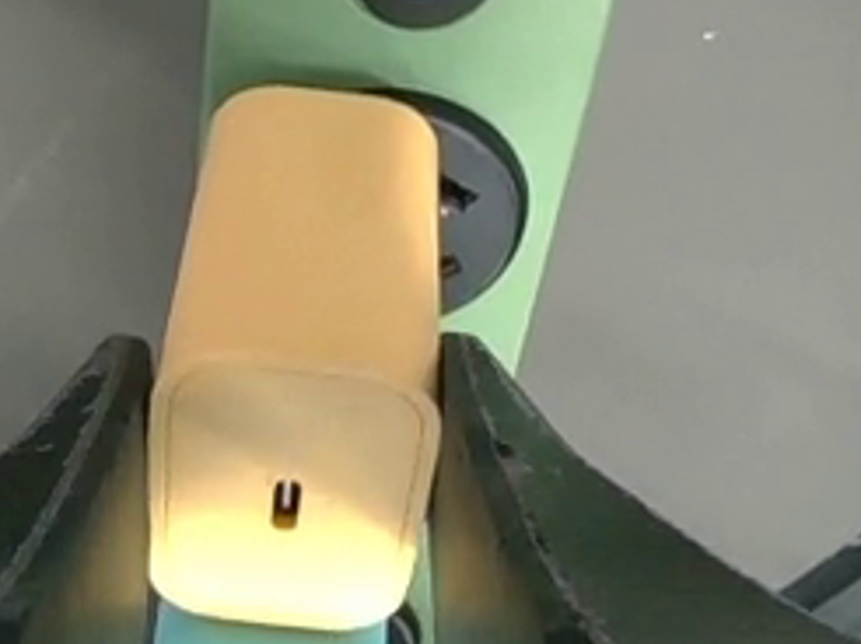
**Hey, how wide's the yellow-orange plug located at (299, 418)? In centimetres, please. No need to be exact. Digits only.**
3

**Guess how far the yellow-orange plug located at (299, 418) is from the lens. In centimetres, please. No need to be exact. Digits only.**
13

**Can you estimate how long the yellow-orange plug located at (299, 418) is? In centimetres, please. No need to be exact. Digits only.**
6

